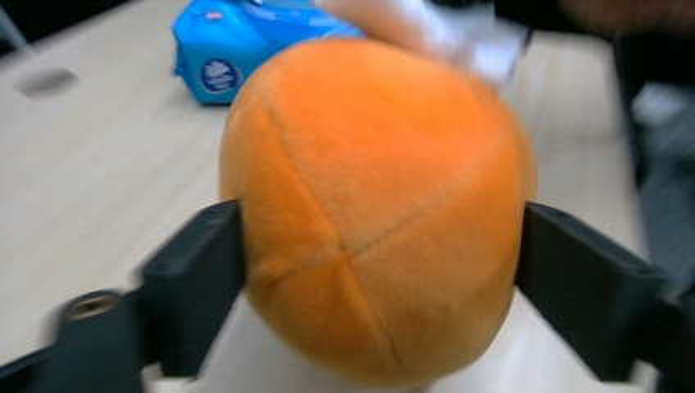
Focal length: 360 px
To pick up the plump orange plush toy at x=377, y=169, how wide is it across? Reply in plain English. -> About 8 cm across.
